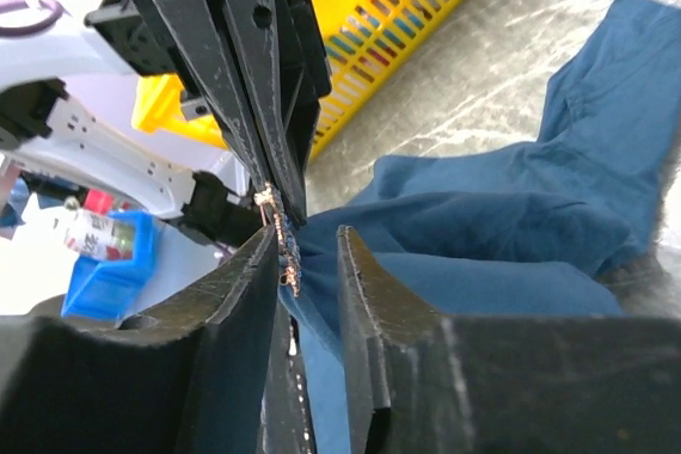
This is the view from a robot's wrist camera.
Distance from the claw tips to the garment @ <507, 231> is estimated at 18 centimetres.
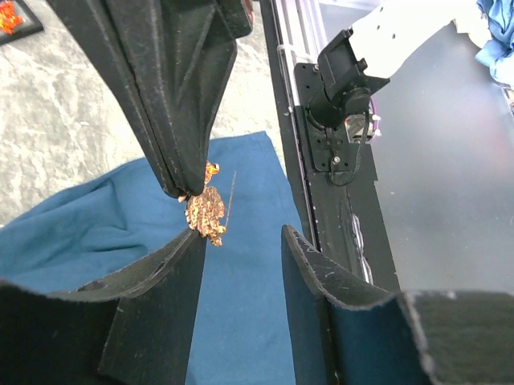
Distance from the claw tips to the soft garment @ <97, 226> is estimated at 28 centimetres.
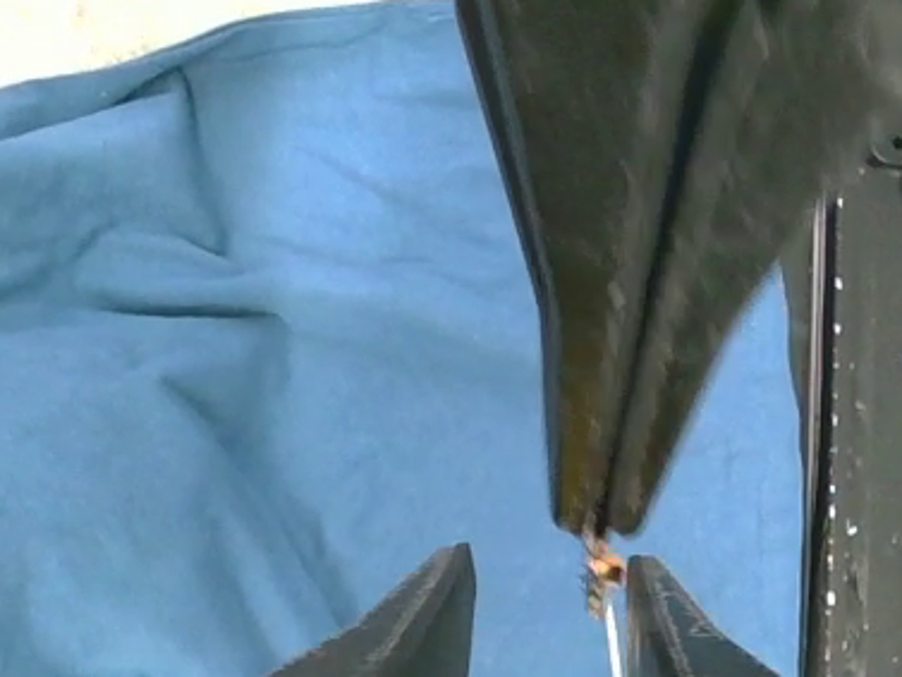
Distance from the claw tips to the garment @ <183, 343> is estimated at 22 centimetres.
